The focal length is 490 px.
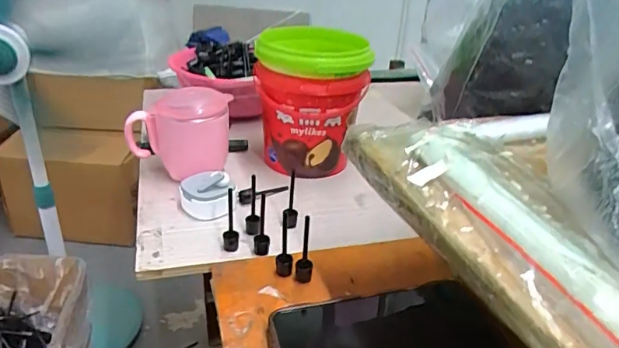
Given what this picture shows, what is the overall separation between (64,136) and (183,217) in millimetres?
1273

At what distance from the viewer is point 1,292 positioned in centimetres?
82.5

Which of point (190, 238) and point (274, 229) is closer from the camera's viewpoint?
point (190, 238)

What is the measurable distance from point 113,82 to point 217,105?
2.601ft

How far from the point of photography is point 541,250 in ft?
0.731

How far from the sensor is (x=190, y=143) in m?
0.544

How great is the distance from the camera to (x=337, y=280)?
41.7 cm

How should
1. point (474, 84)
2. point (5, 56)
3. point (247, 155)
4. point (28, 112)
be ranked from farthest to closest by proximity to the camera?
point (28, 112), point (5, 56), point (247, 155), point (474, 84)

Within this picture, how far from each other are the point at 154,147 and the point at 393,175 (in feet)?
1.192

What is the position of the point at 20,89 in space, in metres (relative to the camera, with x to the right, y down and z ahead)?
(-0.534, -0.156, 0.899)

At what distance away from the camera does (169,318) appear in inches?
50.80

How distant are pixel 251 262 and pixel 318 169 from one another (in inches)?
6.85

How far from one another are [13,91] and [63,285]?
1.172ft

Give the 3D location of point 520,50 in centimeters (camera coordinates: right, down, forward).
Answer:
(18.1, -10.6, 41.7)

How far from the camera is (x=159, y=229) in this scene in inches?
18.50

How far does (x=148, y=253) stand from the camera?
0.438 metres

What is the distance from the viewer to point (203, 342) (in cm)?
122.7

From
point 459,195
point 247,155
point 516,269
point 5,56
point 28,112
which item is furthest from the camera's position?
point 28,112

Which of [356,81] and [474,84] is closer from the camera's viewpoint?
[474,84]

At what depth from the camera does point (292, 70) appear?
0.515 metres

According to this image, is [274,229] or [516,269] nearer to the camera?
[516,269]

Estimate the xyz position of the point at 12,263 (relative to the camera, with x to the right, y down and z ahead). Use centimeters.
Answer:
(-49.2, 14.9, 80.5)

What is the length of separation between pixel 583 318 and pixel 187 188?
38.7 cm
